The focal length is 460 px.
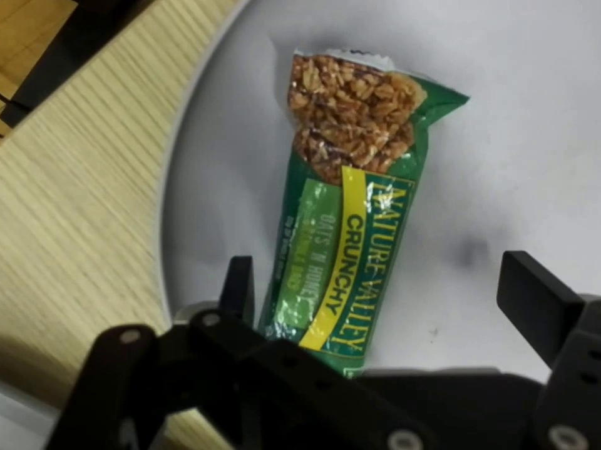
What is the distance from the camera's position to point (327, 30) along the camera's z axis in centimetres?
15.9

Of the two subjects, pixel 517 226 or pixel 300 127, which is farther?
pixel 517 226

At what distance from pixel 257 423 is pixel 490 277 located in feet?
0.407

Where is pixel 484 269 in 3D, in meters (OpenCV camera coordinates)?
(0.073, 0.017, 0.183)

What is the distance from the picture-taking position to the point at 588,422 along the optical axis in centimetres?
7.3

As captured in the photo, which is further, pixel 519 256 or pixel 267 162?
pixel 267 162

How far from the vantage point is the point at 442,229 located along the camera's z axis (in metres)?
0.179

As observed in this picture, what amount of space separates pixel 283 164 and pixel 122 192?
0.210 ft

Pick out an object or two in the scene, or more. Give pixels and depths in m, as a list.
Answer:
- granola bar (342, 244): 0.155 m

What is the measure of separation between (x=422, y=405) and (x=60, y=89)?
0.533 ft

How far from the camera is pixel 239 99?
162mm

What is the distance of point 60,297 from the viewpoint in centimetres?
18.7

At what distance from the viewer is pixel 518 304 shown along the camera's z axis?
0.149 m

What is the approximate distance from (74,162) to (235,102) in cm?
6.7

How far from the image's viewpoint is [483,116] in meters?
0.169

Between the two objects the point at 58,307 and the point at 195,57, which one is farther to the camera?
the point at 58,307

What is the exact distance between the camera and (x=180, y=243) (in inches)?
6.73

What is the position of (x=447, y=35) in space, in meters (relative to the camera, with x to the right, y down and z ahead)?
(0.052, -0.067, 0.162)
